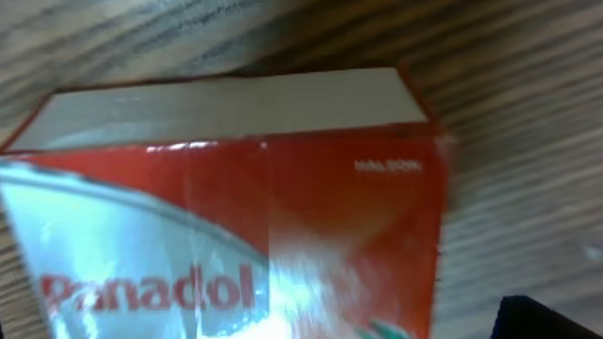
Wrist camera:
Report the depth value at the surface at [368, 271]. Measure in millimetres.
90
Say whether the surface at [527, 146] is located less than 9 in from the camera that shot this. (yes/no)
Yes
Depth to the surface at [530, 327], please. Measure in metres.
0.090
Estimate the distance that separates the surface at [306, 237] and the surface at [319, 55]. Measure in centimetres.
3.8
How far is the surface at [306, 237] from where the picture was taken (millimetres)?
86
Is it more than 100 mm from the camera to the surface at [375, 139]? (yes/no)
No
